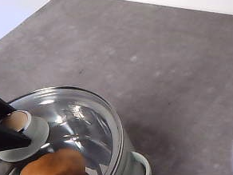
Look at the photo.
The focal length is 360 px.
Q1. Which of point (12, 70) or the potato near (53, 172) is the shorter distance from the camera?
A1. The potato near (53, 172).

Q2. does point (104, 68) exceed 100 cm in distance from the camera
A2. No.

